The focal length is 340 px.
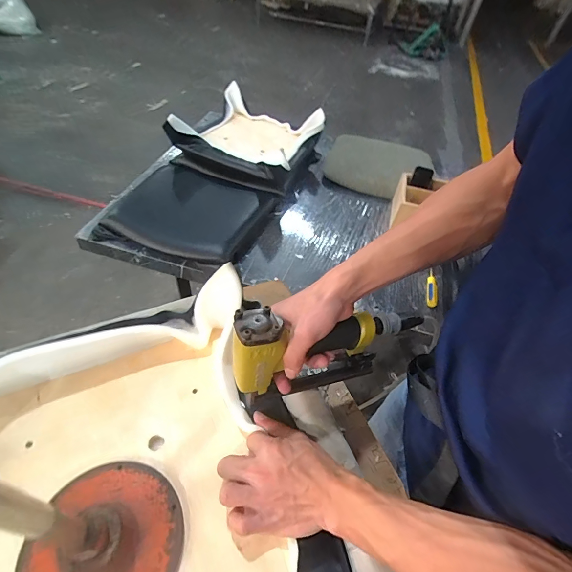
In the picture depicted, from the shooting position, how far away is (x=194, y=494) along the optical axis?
374mm

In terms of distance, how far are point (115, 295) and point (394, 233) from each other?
1.760m

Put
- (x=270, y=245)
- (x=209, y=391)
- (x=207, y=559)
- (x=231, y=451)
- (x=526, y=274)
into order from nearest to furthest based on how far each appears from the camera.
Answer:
1. (x=526, y=274)
2. (x=207, y=559)
3. (x=231, y=451)
4. (x=209, y=391)
5. (x=270, y=245)

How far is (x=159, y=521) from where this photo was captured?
346 mm

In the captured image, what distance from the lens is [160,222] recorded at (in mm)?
1217

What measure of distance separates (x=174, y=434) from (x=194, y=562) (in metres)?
0.128

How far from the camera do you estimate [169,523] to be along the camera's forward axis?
1.137 ft

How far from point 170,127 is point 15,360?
1121 mm

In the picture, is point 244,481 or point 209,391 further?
point 209,391

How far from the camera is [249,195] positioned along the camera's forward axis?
1.259 m

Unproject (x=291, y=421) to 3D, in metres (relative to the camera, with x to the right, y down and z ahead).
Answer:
(0.007, 0.172, 0.437)

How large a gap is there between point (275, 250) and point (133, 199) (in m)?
0.507

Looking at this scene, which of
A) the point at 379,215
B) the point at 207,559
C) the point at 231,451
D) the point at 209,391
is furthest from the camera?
the point at 379,215

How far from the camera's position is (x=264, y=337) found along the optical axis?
340mm

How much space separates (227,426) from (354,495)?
0.170m

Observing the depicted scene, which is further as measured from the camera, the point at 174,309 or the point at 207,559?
the point at 174,309

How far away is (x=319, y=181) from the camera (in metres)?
1.428

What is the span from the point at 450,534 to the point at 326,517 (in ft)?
0.355

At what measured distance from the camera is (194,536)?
13.78 inches

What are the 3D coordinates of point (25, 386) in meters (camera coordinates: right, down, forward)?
(-0.342, 0.132, 0.451)

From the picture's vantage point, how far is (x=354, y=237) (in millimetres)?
1243

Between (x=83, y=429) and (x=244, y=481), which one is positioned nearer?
(x=244, y=481)

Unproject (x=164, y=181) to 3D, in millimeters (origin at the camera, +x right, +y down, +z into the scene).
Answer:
(-440, -377, 1239)
